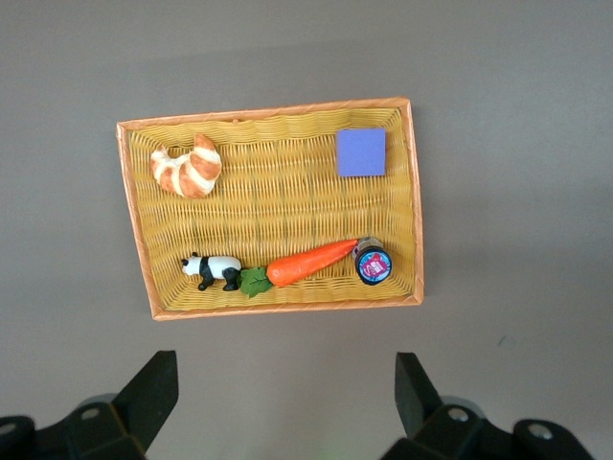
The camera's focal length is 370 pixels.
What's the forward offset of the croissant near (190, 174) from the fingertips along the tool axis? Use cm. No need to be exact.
approximately 36 cm
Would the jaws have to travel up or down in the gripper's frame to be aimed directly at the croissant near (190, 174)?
up
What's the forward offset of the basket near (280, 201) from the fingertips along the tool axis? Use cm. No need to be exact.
approximately 41 cm
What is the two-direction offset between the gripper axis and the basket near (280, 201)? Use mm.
left by 35 mm, up by 76 mm
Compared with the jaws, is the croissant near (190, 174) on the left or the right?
left
